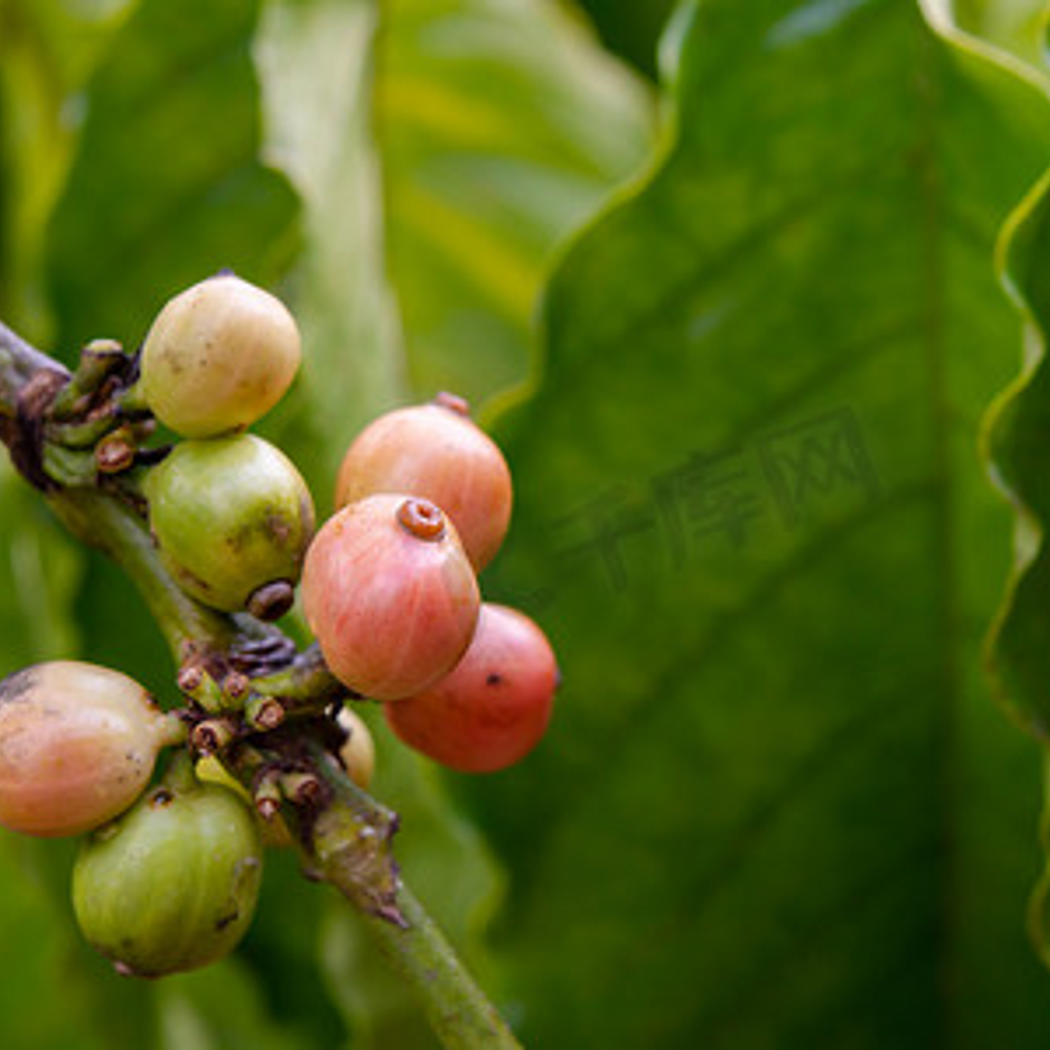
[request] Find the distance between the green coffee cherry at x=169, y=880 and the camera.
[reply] The camera is 19.8 centimeters from the green coffee cherry at x=169, y=880.
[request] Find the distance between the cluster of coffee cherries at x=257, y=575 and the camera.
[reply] The camera is 20.3 centimeters from the cluster of coffee cherries at x=257, y=575.
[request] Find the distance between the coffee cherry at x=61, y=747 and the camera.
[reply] The camera is 19.9 centimeters from the coffee cherry at x=61, y=747.
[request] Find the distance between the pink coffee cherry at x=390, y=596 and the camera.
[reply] The camera is 19.5 centimeters from the pink coffee cherry at x=390, y=596.
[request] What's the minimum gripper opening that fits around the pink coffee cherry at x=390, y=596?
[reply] Somewhere near 1.2 centimeters.
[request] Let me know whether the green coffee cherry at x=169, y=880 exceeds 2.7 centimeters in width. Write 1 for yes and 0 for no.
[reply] 0
